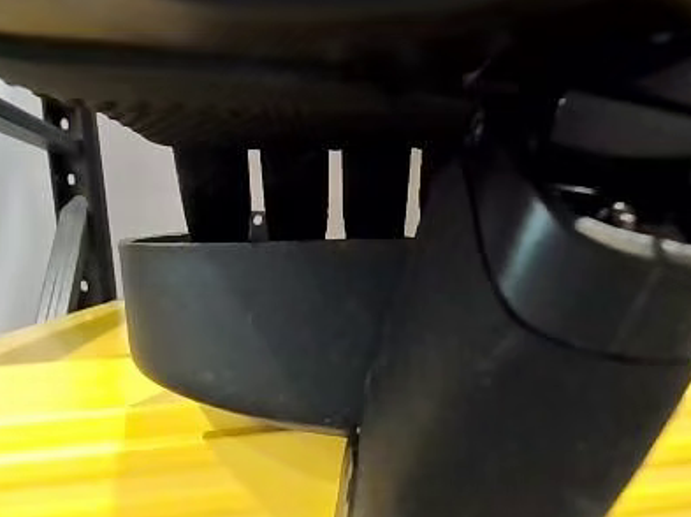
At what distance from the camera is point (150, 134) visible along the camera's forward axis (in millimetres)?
85

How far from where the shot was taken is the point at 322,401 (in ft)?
0.306

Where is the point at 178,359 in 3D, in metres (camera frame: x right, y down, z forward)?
(-0.031, 0.019, 0.101)

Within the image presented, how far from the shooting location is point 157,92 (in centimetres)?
6.6

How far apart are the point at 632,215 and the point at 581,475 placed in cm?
3.4

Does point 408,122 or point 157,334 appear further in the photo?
point 157,334

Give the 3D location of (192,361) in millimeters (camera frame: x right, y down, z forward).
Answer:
(-28, 19, 100)

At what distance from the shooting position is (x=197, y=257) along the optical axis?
94mm

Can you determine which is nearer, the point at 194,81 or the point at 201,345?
the point at 194,81

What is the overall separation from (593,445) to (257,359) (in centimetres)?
5.4

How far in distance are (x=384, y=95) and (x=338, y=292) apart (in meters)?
0.035

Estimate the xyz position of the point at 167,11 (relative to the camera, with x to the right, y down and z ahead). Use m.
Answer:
(-0.018, -0.025, 0.054)

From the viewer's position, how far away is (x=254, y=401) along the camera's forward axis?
0.097m

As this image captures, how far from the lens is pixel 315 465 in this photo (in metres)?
0.107

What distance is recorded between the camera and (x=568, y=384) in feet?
0.208

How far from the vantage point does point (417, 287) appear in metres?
0.075

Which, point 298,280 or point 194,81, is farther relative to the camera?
point 298,280

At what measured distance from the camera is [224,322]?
9.6cm

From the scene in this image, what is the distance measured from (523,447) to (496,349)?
1.4cm

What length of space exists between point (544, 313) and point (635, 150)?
2.2 centimetres
